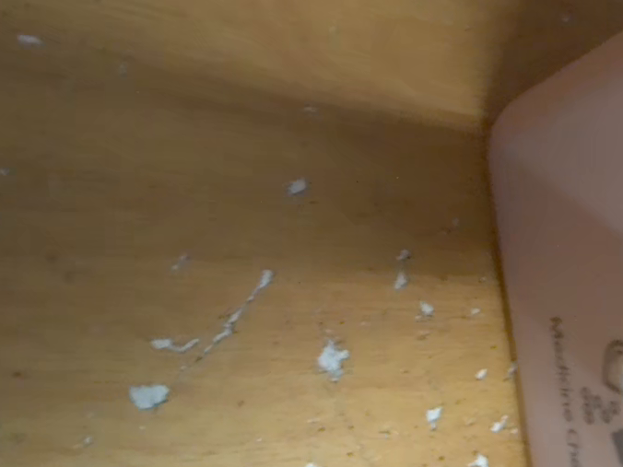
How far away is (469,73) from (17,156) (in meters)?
0.142

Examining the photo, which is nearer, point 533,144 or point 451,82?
point 533,144

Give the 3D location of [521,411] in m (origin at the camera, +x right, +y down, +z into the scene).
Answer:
(0.079, 0.065, 0.227)

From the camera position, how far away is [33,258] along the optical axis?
196mm

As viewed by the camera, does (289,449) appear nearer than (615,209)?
No

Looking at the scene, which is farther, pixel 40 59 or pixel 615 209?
pixel 40 59

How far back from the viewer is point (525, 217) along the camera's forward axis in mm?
207

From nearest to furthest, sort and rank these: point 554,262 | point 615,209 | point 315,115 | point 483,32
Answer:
point 615,209, point 554,262, point 315,115, point 483,32

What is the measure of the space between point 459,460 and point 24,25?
17.7 centimetres

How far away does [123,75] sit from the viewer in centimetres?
20.7

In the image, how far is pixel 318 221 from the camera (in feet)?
0.711

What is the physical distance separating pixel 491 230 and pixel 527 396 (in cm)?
6.1

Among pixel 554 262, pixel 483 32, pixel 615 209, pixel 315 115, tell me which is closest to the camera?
pixel 615 209

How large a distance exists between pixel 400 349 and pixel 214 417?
0.197 ft

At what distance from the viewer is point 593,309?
6.87 inches

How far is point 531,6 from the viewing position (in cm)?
25.0

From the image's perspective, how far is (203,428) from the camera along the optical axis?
0.201m

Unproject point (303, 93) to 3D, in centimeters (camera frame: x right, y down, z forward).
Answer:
(0.0, -4.3, 22.0)

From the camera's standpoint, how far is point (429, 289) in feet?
0.734

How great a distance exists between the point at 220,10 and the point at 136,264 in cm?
7.7

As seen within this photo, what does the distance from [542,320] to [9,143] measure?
0.157m

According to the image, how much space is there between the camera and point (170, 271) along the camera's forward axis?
0.204 metres

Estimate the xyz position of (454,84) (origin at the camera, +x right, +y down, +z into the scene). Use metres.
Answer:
(0.055, -0.054, 0.236)
